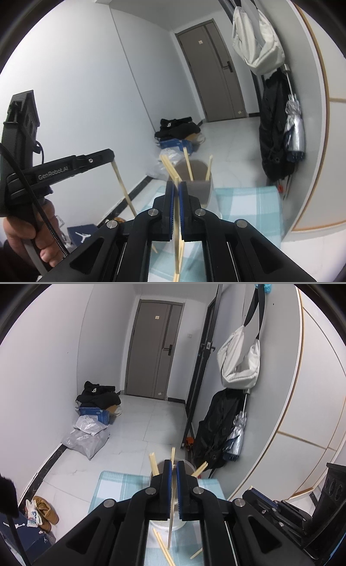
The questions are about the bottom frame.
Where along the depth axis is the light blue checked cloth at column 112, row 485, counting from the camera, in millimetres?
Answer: Depth: 389 millimetres.
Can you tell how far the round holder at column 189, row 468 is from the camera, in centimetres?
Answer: Looks like 30.5 centimetres.
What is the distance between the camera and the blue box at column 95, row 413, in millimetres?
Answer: The depth is 1186 millimetres.
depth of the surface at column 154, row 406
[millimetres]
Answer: I'd estimate 2237 millimetres.
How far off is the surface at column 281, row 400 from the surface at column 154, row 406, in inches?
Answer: Straight line: 80.7 inches.
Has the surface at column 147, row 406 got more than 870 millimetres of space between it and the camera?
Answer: Yes.
